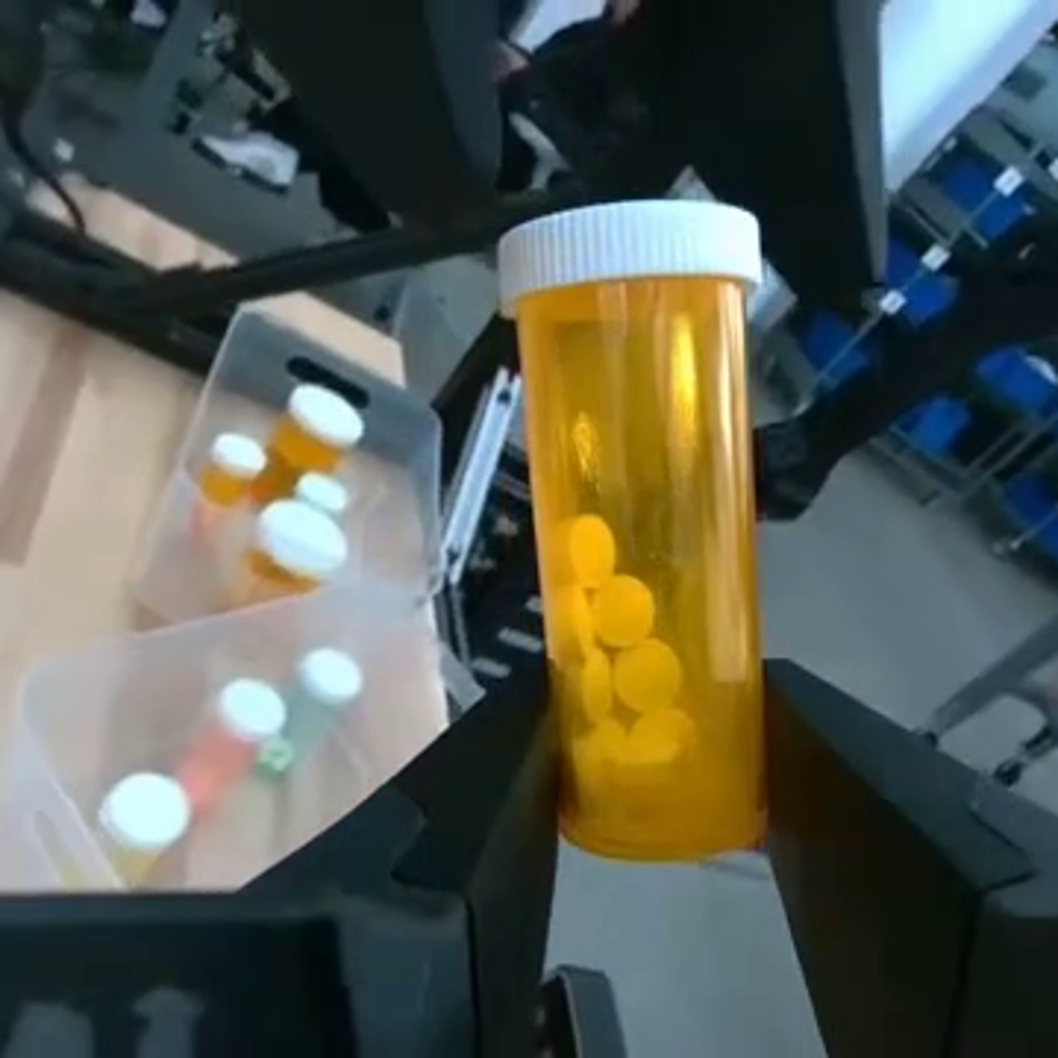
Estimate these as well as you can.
Ignore everything else; how wide is the amber medicine bottle? In centimeters, please. A rough figure will do.
I'd put it at 2 centimetres.
Determine the length of the amber medicine bottle. In centimeters, please. A rough figure will do.
6 centimetres, roughly.
Give me the depth of the amber medicine bottle. In centimeters, please. A rough figure will do.
The depth is 9 centimetres.
